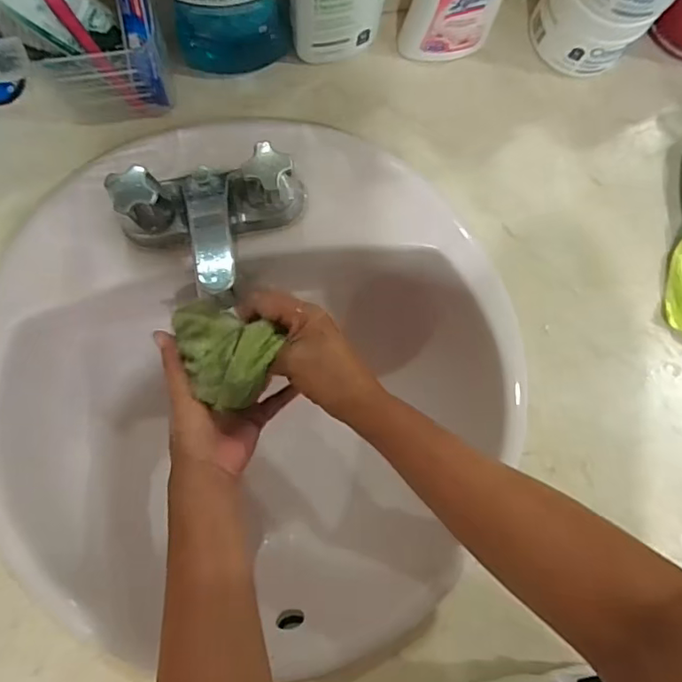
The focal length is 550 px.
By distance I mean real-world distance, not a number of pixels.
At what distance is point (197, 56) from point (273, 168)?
0.170 meters

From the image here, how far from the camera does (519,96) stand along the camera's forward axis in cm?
51.2

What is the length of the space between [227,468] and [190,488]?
34 millimetres

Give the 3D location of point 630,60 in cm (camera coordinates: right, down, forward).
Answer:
(27.6, -26.9, 52.9)

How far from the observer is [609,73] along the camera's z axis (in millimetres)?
524

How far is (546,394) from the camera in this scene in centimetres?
48.5

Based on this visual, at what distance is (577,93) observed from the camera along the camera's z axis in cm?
51.7

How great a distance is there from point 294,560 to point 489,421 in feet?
0.735

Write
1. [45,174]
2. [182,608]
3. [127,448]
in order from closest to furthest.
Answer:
[182,608] → [45,174] → [127,448]

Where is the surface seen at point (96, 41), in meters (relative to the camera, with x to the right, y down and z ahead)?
(-0.199, -0.244, 0.431)

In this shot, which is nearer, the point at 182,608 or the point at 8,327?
the point at 182,608

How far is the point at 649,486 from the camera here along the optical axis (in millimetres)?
486

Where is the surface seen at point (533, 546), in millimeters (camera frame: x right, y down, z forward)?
(113, 121, 330)

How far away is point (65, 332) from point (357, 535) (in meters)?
0.331

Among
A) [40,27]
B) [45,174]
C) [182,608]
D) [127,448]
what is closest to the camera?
[182,608]

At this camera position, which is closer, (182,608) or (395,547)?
(182,608)

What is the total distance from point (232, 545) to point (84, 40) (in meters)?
0.406

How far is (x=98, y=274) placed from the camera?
0.453 m

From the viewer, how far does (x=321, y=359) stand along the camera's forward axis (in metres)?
0.400

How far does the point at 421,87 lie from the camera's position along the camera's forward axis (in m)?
0.509

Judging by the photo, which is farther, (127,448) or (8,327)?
(127,448)

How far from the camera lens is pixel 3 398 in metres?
0.440
